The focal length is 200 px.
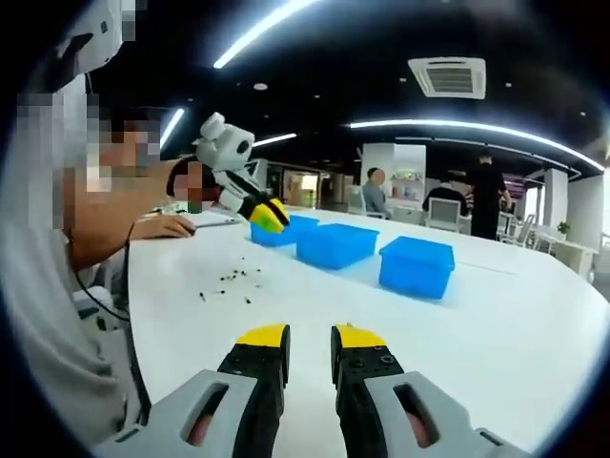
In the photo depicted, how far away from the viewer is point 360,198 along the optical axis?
105.30 inches

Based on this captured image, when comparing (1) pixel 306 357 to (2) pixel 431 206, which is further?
(2) pixel 431 206

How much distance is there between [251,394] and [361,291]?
0.807 feet

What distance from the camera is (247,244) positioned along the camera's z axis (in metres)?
0.469

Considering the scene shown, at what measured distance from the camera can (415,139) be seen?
406.8 cm

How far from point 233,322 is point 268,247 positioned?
0.284 meters

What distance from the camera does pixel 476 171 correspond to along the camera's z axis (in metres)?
3.403

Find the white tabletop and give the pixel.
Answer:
(497, 315)

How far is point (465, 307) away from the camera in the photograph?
207 millimetres

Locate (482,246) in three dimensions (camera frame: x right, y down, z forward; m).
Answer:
(0.674, 0.061, 0.571)

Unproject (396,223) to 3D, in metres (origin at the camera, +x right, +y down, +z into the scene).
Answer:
(0.460, -0.039, 1.013)

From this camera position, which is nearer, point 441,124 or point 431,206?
point 431,206

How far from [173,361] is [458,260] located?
22.75 inches

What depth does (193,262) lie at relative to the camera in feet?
1.063

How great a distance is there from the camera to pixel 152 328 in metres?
0.139

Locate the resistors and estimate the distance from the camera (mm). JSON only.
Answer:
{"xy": [233, 277], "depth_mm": 288}

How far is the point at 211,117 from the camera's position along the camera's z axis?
0.231m

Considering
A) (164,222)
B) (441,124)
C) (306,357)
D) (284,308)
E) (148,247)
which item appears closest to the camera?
(306,357)

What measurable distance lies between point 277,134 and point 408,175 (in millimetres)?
3256
